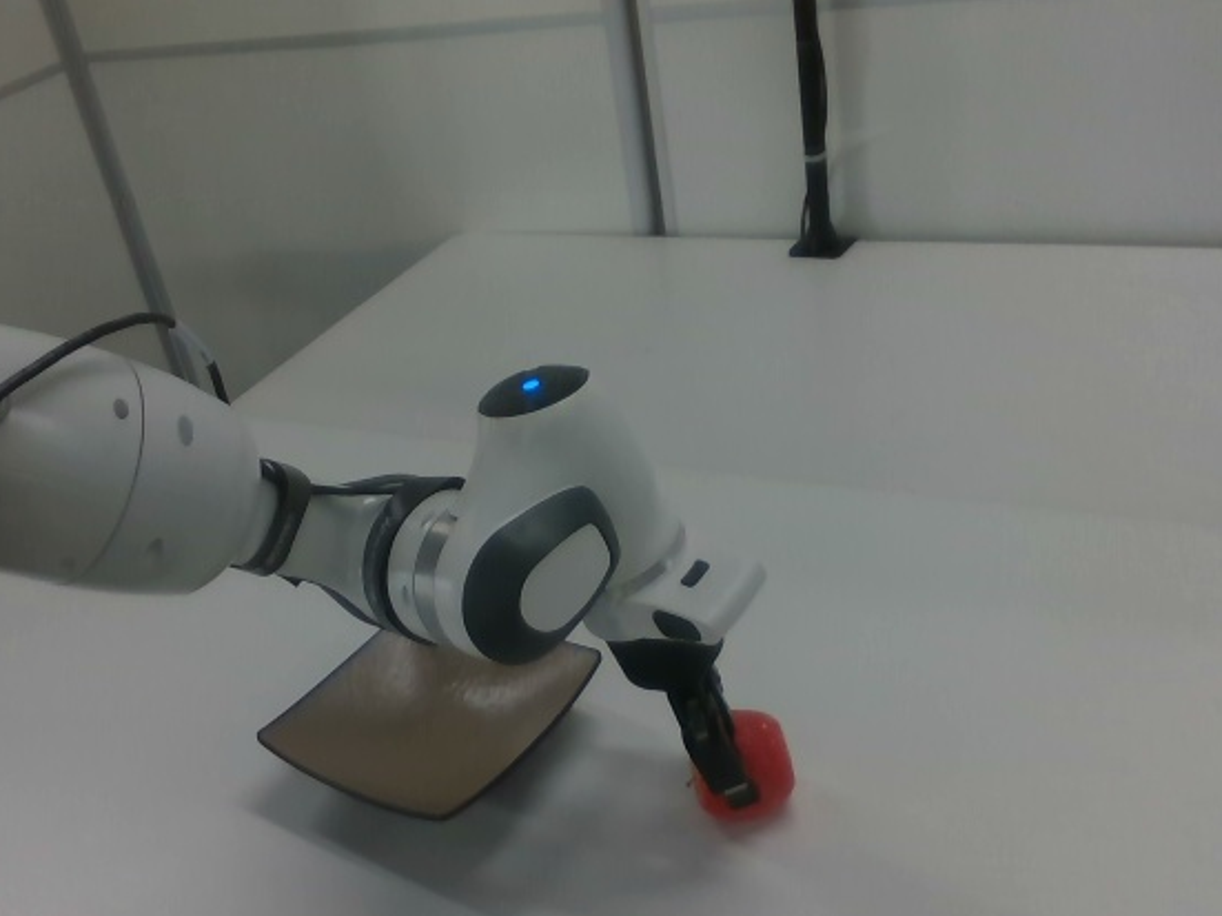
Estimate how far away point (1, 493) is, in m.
0.55
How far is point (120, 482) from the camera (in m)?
0.58
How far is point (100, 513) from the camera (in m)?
0.58
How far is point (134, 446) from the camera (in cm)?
58.5
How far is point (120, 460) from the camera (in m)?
0.58
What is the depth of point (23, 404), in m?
0.56
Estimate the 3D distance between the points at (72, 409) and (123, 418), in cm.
2.3
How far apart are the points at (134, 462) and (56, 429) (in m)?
0.04
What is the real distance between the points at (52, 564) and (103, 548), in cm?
2.3
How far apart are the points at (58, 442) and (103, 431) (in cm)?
2.0
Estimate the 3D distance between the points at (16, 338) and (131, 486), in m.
0.08
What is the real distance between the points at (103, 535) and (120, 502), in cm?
1.7
